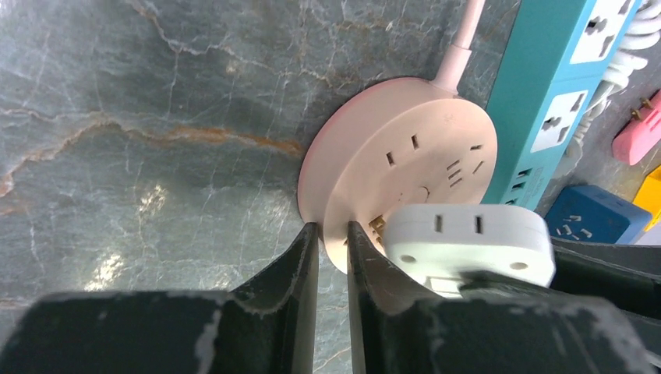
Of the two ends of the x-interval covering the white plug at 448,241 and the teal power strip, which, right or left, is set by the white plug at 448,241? left
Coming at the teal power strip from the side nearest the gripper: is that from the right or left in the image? left
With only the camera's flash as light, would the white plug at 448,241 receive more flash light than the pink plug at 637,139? yes
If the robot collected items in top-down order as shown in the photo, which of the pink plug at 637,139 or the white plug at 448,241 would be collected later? the white plug
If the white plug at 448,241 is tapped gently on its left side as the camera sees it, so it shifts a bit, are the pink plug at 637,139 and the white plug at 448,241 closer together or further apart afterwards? closer together
